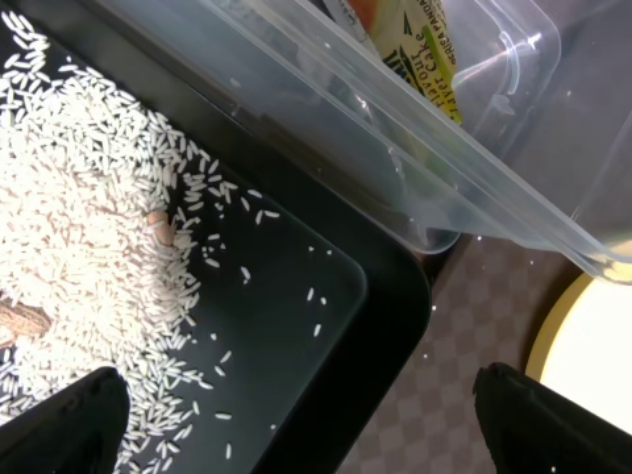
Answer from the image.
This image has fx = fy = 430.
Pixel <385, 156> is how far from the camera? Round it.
16 centimetres
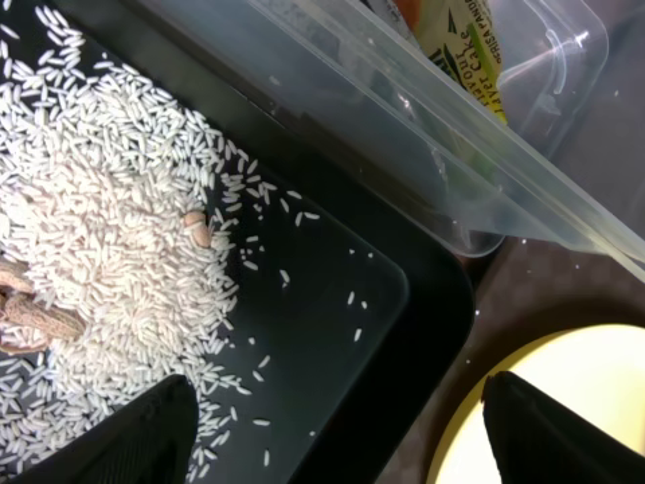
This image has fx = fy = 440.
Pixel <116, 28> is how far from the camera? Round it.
17 centimetres
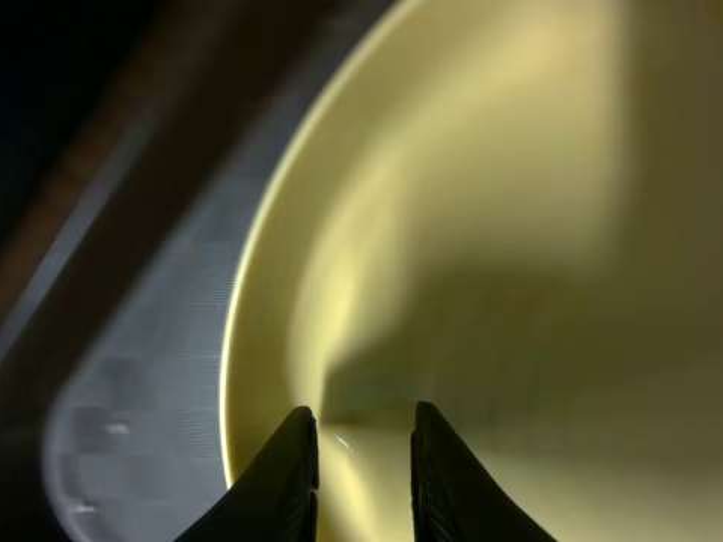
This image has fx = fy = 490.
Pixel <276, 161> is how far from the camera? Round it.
10 centimetres
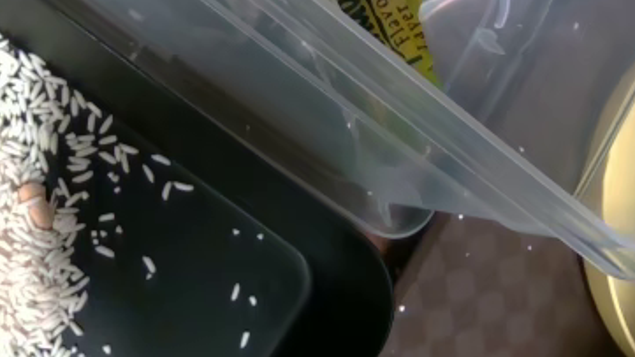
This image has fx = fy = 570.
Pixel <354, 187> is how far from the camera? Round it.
21 centimetres
